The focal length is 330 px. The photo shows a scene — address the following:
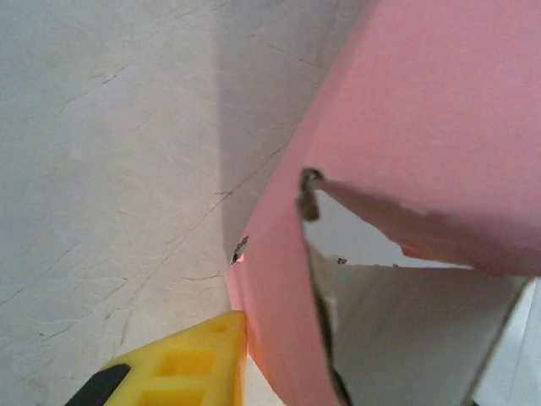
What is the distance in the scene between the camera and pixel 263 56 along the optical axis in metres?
0.18

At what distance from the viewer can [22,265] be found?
0.446 ft

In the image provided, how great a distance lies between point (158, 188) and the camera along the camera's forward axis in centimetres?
15.6

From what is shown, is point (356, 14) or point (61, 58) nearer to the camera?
point (61, 58)

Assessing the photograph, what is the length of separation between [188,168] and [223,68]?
59 millimetres

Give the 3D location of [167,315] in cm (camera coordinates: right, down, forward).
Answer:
(-4.3, 4.9, 14.6)

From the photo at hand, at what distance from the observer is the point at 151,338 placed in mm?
142

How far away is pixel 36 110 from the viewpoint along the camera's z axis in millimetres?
149

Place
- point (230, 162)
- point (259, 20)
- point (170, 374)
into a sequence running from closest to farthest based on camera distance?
point (170, 374) → point (230, 162) → point (259, 20)

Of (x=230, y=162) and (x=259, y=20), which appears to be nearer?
(x=230, y=162)

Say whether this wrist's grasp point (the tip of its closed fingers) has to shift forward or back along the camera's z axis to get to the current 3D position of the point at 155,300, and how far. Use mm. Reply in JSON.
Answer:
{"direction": "forward", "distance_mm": 53}

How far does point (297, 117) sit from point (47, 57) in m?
0.12

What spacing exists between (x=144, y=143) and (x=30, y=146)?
0.05m

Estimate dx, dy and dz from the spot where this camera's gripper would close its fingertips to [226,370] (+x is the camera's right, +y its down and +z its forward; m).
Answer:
(-0.008, -0.004, -0.031)

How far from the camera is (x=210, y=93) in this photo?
171mm

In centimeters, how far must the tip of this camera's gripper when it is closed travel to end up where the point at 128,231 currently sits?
8.7

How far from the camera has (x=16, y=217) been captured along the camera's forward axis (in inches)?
5.46

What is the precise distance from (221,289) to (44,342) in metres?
0.07

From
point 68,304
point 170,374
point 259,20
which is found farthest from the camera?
point 259,20

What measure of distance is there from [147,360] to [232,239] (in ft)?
0.31

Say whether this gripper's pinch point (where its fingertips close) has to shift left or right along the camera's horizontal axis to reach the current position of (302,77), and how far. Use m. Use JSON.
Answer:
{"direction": "right", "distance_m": 0.020}

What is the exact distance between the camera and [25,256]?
0.14 m

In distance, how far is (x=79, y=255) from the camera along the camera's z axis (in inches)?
5.59

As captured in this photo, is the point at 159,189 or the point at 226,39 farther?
the point at 226,39

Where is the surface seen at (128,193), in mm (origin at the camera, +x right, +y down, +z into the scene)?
(-63, -5, 152)

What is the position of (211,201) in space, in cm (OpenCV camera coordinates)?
(-2.6, -0.1, 16.1)
